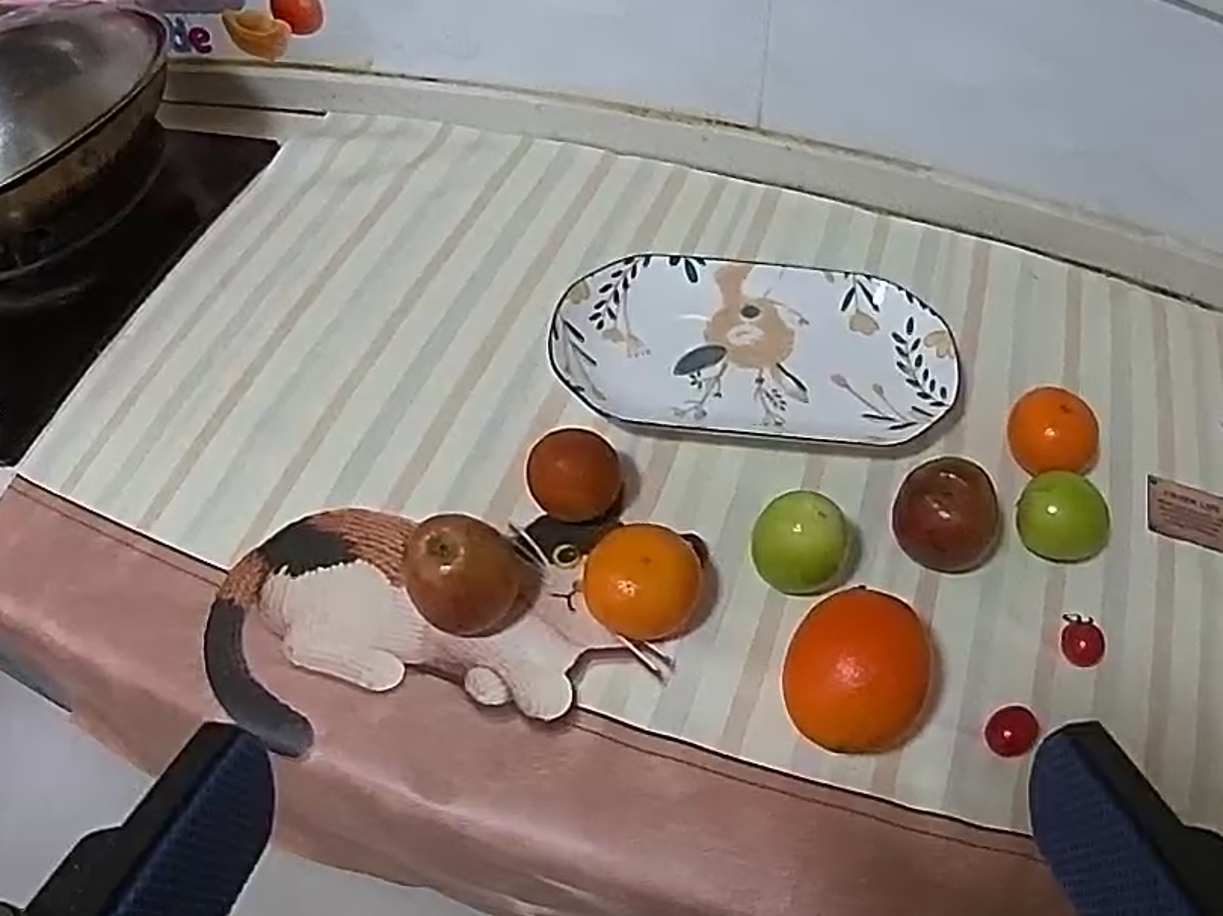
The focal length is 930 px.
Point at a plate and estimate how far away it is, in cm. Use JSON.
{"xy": [660, 337], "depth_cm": 63.6}
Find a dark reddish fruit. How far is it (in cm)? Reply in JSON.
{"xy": [945, 513], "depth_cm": 50.4}
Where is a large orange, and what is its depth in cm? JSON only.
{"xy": [1056, 432], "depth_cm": 55.2}
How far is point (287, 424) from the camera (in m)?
0.599
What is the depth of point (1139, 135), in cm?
60.7
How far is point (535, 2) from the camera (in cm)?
69.1
